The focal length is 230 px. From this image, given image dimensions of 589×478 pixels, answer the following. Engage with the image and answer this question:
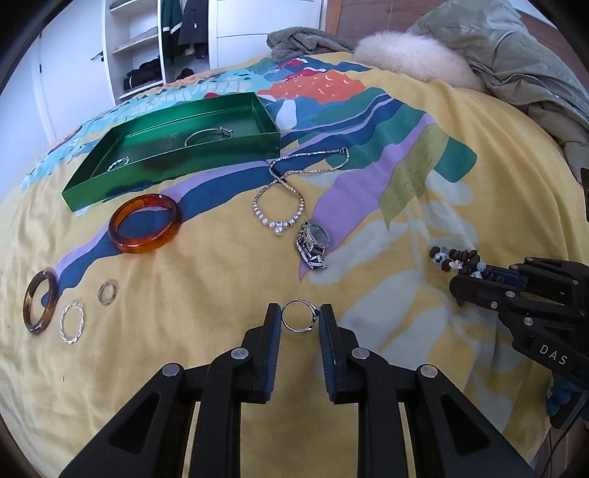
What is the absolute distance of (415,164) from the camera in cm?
21.7

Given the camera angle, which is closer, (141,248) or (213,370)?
(213,370)

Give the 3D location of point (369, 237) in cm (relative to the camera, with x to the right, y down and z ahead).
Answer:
(5.5, -1.0, 17.5)

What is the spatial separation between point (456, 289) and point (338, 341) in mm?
106

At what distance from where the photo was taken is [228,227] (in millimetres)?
182

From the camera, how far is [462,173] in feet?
0.60

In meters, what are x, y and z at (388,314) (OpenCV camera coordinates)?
(0.058, 0.042, 0.137)

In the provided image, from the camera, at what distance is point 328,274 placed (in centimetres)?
15.7

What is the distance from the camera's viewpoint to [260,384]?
0.07 metres

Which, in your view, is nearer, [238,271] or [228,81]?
[238,271]

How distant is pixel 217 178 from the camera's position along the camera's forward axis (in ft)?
0.72

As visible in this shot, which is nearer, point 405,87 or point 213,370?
point 213,370

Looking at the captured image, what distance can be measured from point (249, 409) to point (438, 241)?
19.4 cm

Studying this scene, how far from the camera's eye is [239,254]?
0.546ft

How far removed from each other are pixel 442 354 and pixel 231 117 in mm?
429

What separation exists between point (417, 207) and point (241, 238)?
0.532 ft

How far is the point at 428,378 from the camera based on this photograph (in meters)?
0.06

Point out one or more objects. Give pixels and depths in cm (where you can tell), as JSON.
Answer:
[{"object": "fur-trimmed coat", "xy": [479, 63]}, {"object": "green tray", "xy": [177, 162], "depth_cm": 21.1}, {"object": "pearl necklace", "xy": [291, 195]}, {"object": "dark thin bangle", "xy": [39, 307]}, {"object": "open wardrobe", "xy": [166, 40]}, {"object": "silver ring", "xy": [299, 321]}]
